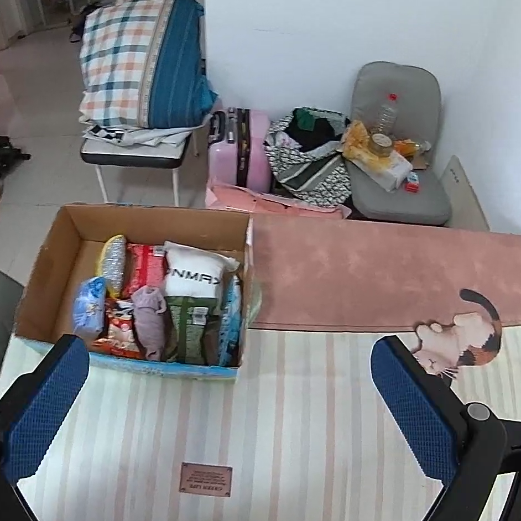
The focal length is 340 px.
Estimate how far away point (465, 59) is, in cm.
94.8
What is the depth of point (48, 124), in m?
2.11
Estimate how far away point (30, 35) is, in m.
3.45
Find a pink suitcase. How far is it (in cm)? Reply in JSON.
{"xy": [238, 160], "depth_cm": 119.6}
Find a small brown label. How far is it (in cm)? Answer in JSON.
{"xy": [204, 479], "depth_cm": 41.3}
